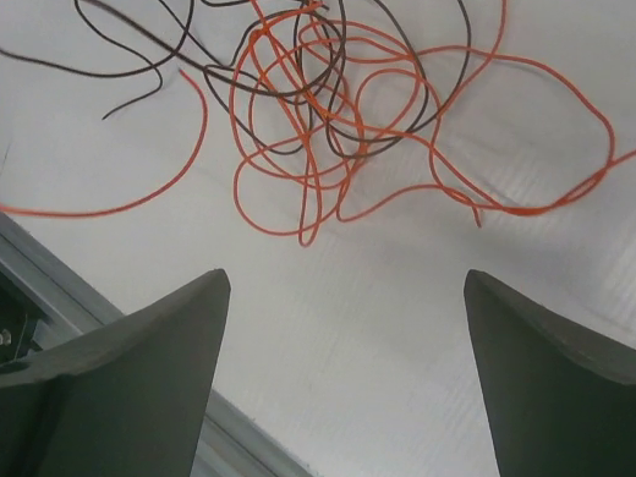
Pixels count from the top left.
Q: Distance of the spot at pixel <431, 163> from the lens? Measure in centimeters. A rough figure will do. Format: JSON
A: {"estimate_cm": 24}
Q: I'd like the distance from the camera to the spot at pixel <25, 471>. Measure in centimeters. A rough figure will do. Format: JSON
A: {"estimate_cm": 6}
Q: Tell me the distance from the viewpoint to the spot at pixel <536, 470>. Measure in centimeters. A rough figure will do. Format: JSON
A: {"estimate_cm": 9}
Q: The spot at pixel <169, 4> and the spot at pixel <603, 43>: which one is nearer to the camera? Format: JSON
A: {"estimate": "spot at pixel <603, 43>"}
